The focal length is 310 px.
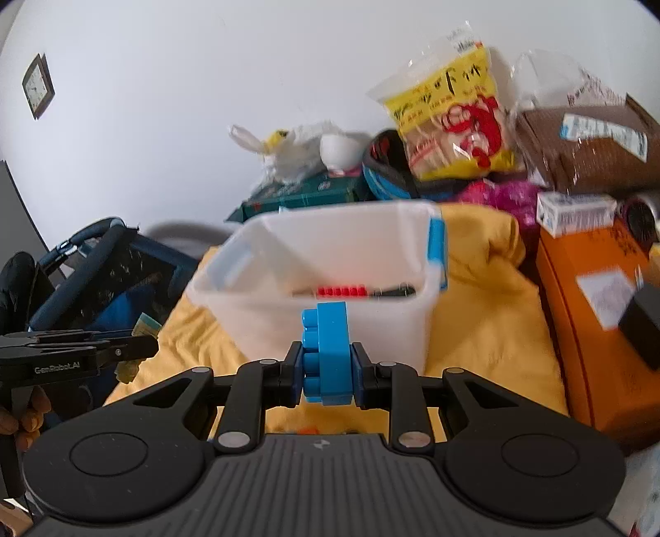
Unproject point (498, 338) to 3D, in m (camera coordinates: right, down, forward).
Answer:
(0.209, 0.073, 0.332)

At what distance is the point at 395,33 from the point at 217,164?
0.627 m

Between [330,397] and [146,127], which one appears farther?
[146,127]

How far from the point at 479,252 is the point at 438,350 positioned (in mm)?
136

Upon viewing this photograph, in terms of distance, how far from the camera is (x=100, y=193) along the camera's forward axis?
3.459 ft

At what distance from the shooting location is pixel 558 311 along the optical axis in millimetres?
311

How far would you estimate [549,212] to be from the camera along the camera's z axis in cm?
30.6

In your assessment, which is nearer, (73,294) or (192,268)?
(73,294)

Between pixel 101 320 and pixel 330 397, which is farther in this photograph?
pixel 101 320

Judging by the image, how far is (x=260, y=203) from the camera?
2.165ft

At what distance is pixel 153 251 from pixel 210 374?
86.2 centimetres

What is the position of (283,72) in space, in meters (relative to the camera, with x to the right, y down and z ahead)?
(-0.110, -0.498, 0.622)

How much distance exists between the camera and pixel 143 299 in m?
0.784

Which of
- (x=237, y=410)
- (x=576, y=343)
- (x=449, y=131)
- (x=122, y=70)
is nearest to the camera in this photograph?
(x=237, y=410)

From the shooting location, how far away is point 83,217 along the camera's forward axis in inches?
47.76

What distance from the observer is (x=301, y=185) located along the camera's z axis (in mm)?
669

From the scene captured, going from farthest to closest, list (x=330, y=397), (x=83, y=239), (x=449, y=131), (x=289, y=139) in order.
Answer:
(x=83, y=239), (x=289, y=139), (x=449, y=131), (x=330, y=397)

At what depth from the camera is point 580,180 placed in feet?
0.913

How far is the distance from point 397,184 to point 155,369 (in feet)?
1.717

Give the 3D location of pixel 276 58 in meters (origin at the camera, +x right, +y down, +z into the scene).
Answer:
(-0.125, -0.533, 0.599)

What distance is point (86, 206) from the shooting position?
3.771 feet

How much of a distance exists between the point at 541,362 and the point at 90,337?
46.2cm

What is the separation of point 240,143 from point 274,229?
0.218m
